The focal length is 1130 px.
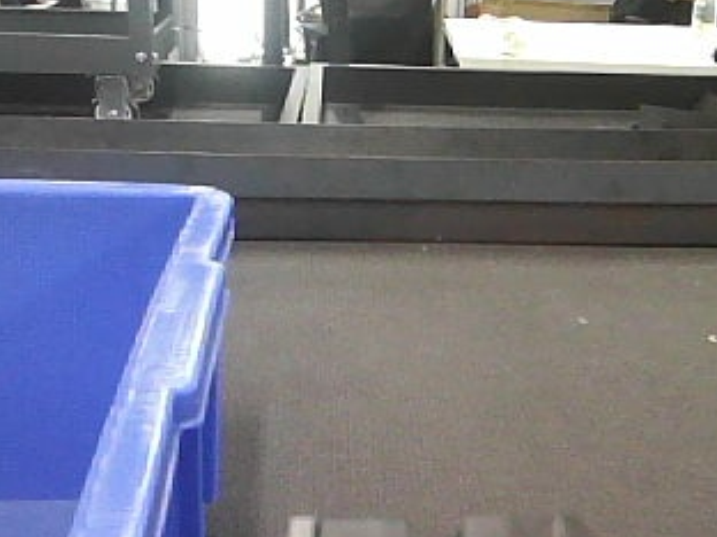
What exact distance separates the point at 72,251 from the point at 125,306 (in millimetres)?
36

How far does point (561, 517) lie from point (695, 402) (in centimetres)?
17.5

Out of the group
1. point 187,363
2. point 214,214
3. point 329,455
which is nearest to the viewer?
point 187,363

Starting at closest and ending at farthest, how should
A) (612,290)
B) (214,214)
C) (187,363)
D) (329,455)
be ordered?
(187,363) → (214,214) → (329,455) → (612,290)

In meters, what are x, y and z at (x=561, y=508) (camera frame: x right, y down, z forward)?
(0.107, 0.127, 0.592)

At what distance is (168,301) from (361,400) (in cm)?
31.7

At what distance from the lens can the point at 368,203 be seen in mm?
1000

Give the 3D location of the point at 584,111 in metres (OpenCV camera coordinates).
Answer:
(0.377, -0.262, 1.883)

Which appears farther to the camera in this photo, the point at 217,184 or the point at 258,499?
the point at 217,184

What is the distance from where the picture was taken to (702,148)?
1.30 m

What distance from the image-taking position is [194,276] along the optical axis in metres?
0.44

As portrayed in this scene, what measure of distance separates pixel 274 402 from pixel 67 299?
7.33 inches

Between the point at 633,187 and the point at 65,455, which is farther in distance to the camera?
the point at 633,187

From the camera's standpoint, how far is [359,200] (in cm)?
99.8

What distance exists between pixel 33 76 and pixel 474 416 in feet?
4.16

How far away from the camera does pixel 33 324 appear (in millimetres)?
560

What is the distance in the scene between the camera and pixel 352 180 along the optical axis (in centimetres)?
98.9

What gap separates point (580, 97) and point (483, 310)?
116.4 centimetres

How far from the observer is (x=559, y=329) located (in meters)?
0.83

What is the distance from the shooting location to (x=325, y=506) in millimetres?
591

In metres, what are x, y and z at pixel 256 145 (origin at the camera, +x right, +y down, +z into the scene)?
(-0.108, -0.131, 1.224)

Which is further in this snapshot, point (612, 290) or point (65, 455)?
point (612, 290)

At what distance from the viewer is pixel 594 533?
0.57m
